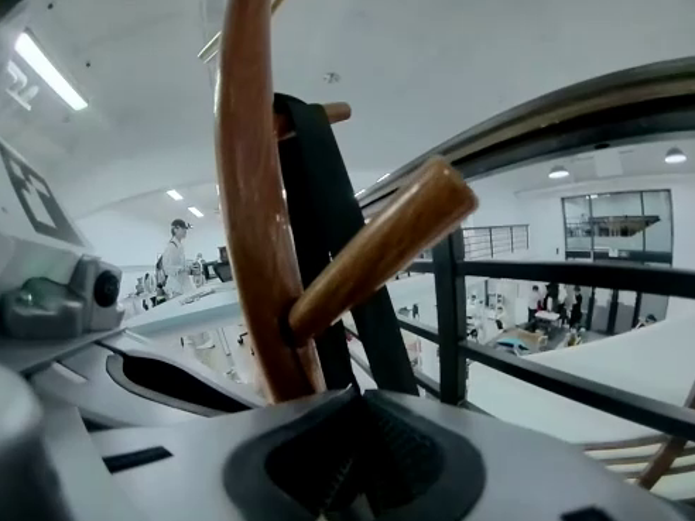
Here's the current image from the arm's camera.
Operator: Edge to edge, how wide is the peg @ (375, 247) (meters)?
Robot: 0.016m wide.
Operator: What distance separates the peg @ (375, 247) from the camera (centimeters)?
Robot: 5.8cm.
